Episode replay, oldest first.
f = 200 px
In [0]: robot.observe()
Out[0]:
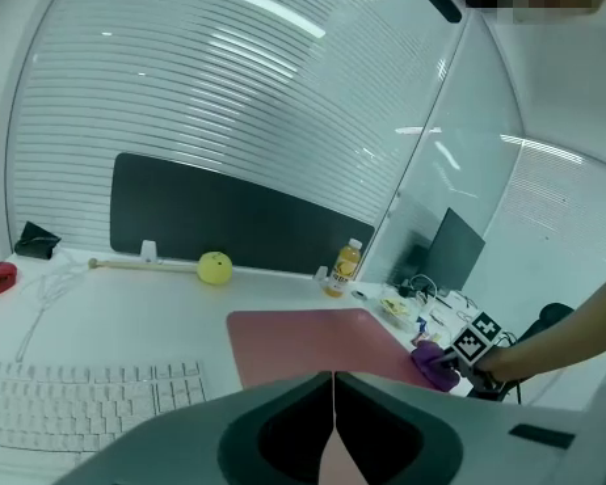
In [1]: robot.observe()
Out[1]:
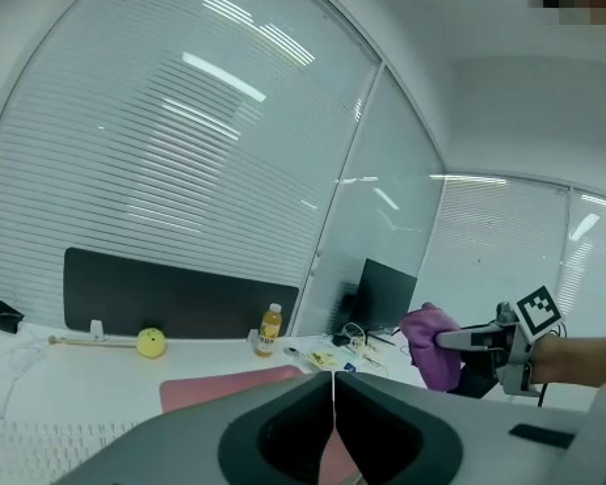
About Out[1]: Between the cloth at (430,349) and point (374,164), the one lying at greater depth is point (374,164).
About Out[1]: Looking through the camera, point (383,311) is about 100.7 cm away.
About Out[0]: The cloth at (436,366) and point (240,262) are 59.2 cm apart.
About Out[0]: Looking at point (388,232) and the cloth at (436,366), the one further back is point (388,232).
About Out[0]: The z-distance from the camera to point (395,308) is 58.0 cm.
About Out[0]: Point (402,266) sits 94.2 cm from the camera.
